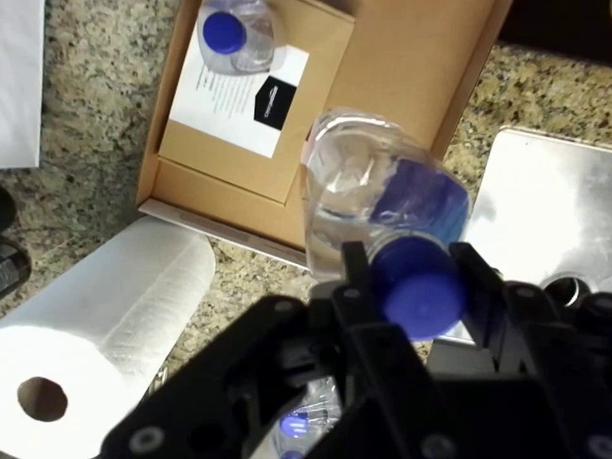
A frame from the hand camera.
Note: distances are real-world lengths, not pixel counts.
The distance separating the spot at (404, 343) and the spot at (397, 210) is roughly 0.09 metres.
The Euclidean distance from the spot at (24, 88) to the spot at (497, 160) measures 0.54 metres.
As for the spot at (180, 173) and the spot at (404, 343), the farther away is the spot at (180, 173).
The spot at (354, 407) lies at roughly 0.09 metres from the camera.
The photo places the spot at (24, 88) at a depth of 0.50 metres.
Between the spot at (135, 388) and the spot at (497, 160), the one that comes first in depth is the spot at (135, 388).
